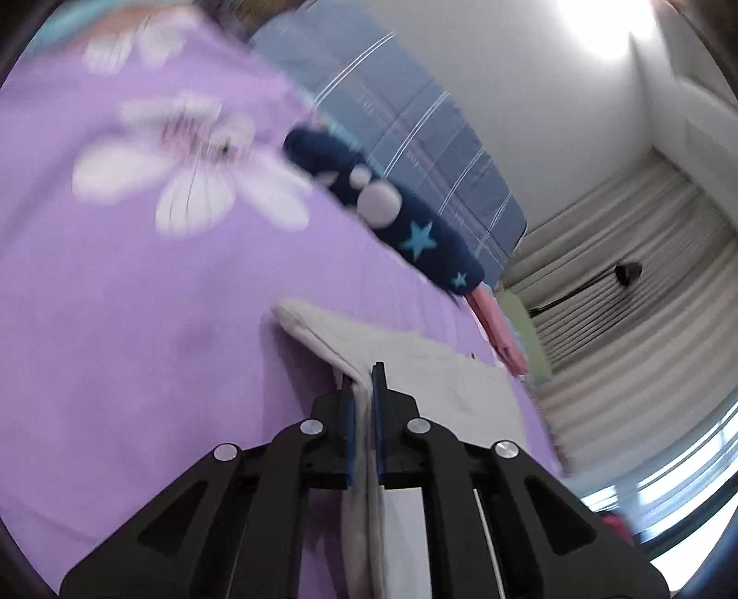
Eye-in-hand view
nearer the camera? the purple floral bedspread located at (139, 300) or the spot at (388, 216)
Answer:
Between the spot at (388, 216) and the purple floral bedspread located at (139, 300), the nearer to the camera turns out to be the purple floral bedspread located at (139, 300).
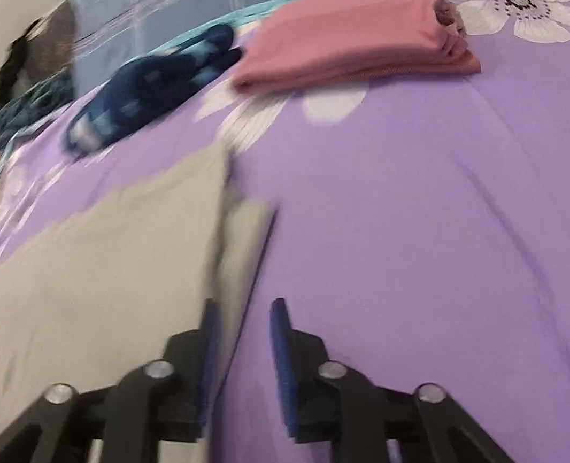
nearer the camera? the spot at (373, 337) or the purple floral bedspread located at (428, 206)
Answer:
Between the purple floral bedspread located at (428, 206) and the spot at (373, 337), the nearer to the camera turns out to be the spot at (373, 337).
